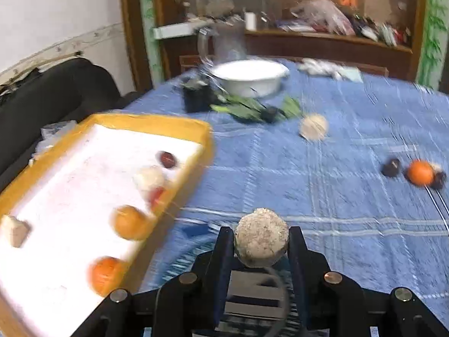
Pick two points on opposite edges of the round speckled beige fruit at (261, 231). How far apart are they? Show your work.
True size ≈ 3.1 cm
Endpoints: (261, 208), (261, 267)
Apparent size = 267 − 208 = 59 px
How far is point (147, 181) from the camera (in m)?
0.222
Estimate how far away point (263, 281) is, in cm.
17.1
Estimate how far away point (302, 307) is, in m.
0.069
